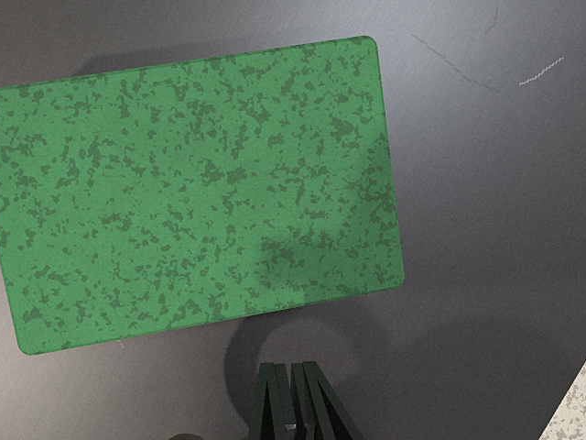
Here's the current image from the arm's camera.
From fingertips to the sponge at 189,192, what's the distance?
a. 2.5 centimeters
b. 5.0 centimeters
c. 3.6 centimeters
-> b. 5.0 centimeters
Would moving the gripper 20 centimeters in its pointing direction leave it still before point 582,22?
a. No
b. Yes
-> a. No
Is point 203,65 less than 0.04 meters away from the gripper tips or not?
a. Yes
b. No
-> b. No
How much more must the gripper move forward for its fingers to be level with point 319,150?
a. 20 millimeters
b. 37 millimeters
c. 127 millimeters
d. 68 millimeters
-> b. 37 millimeters
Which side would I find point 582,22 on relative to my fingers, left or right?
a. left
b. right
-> b. right
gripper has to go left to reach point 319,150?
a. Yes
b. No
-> b. No
